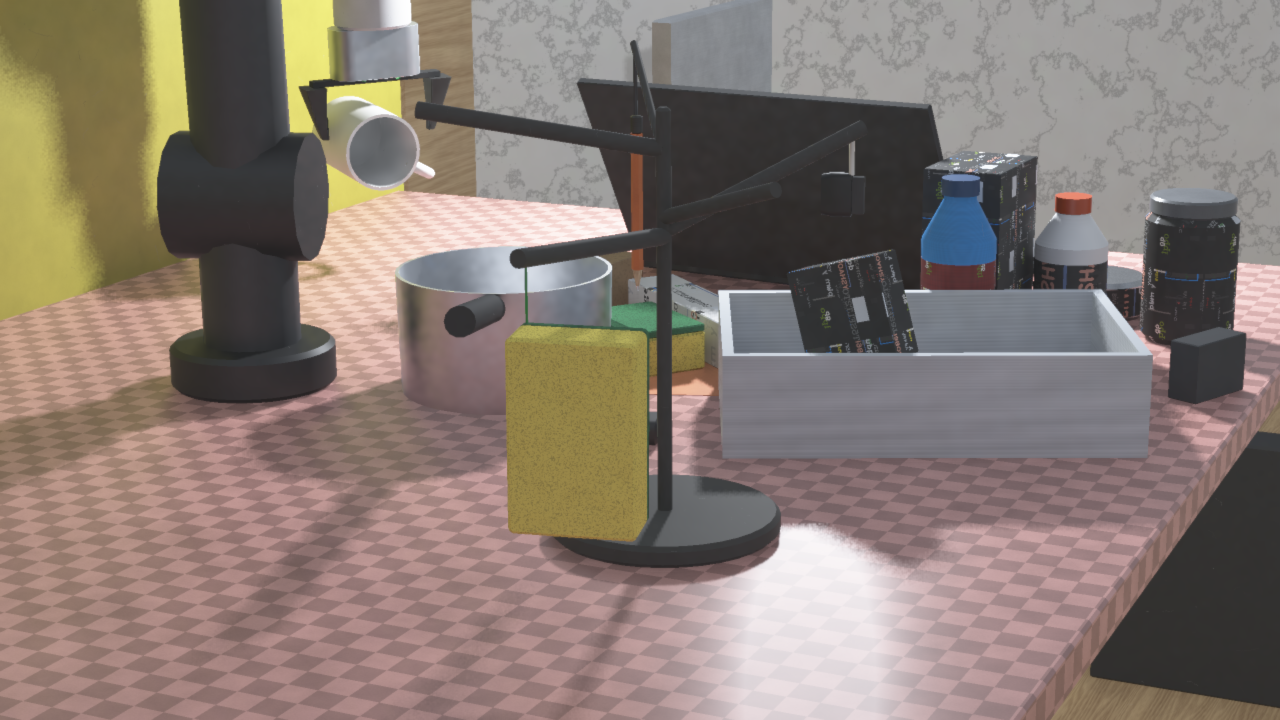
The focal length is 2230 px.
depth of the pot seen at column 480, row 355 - 1.68 m
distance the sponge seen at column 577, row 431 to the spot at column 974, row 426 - 0.43 m
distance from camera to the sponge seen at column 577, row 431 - 1.23 m
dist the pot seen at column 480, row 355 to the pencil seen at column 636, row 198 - 0.21 m
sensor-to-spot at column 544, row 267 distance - 1.83 m
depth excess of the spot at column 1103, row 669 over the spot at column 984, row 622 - 2.27 m
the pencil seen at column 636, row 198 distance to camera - 1.54 m
